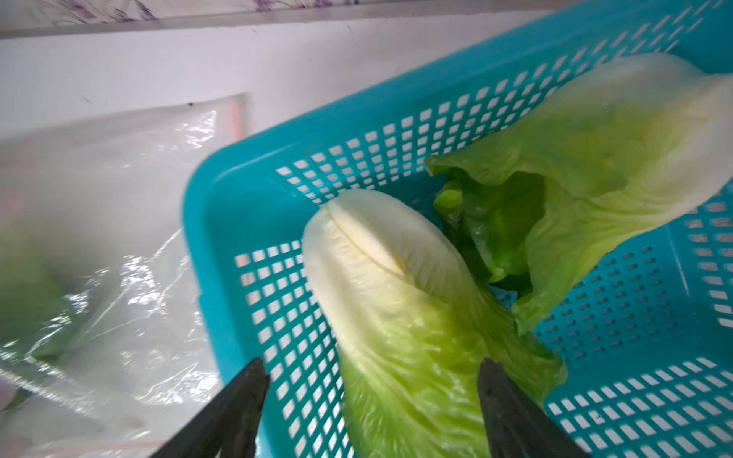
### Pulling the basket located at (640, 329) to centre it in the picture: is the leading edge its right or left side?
Left.

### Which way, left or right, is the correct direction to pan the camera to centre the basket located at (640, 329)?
Right.

